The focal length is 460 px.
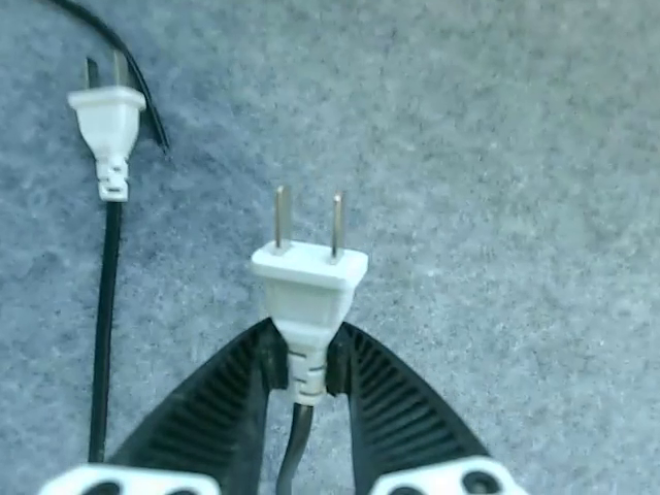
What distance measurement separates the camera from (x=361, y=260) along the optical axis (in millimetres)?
110

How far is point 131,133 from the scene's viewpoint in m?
0.172

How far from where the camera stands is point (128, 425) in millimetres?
173

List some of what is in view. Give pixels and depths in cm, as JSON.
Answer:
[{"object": "plug", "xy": [307, 285], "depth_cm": 10.6}]

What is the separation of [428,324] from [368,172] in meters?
0.067

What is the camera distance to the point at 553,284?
19.9 cm

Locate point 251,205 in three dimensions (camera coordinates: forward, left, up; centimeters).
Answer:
(18.2, 3.5, 1.6)

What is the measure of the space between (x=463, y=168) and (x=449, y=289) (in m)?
0.051

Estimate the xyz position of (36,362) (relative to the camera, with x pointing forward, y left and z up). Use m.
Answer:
(0.168, 0.110, -0.041)

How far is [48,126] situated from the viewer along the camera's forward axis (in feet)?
0.567

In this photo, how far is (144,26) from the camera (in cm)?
18.1

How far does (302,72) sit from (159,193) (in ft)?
0.244

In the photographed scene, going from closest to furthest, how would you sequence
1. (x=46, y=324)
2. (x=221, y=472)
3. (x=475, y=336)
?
(x=221, y=472) → (x=46, y=324) → (x=475, y=336)

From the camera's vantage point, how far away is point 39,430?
0.549 ft

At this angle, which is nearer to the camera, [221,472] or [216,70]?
[221,472]

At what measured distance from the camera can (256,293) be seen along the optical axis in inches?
7.08

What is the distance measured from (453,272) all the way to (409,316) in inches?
1.02
